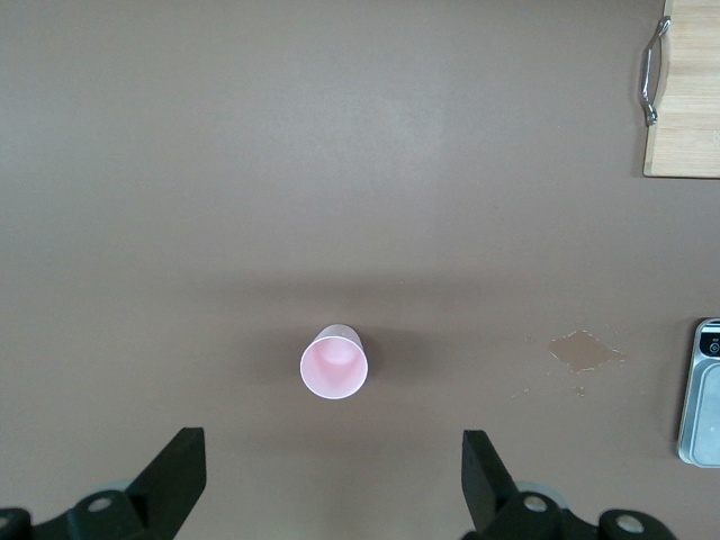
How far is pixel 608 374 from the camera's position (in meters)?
0.583

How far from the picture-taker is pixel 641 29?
50.7 centimetres

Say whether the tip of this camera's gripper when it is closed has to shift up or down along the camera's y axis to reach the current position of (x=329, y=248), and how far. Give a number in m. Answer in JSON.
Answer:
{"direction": "up", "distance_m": 0.096}

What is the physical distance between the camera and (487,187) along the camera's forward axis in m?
0.539

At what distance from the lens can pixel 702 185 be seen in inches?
21.20

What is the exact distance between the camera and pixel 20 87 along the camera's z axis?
1.706 ft

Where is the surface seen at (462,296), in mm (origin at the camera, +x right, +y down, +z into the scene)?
(128, 28, 564)

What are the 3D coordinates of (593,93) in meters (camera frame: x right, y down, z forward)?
(0.276, -0.218, 0.520)

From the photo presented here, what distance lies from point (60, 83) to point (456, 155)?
485 millimetres

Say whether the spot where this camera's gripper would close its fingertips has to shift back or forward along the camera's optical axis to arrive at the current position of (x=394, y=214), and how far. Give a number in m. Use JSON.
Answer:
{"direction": "forward", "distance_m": 0.381}

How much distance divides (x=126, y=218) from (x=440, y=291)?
409 mm

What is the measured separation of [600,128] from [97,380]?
2.384ft

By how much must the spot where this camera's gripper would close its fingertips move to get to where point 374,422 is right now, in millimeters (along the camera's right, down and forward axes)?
(25, 140, 432)

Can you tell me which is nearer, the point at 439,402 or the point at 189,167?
the point at 189,167

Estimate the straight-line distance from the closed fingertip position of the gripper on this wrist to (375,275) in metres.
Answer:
0.401

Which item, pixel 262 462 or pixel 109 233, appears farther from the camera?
pixel 262 462

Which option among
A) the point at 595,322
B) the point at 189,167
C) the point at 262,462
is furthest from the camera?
the point at 262,462

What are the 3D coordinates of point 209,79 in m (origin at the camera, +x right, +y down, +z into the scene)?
(-0.184, -0.234, 0.517)

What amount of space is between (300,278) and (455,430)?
11.65 inches

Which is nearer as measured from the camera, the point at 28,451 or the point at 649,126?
the point at 649,126

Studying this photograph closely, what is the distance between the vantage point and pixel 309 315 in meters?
0.569

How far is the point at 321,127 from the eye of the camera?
52.7 centimetres

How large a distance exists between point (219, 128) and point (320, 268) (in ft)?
0.686

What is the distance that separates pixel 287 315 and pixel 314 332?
4.2 cm

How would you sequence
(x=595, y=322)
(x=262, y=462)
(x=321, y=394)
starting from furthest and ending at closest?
(x=262, y=462) → (x=595, y=322) → (x=321, y=394)

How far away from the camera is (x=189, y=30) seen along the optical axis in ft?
1.666

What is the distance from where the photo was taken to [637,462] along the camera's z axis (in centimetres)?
60.6
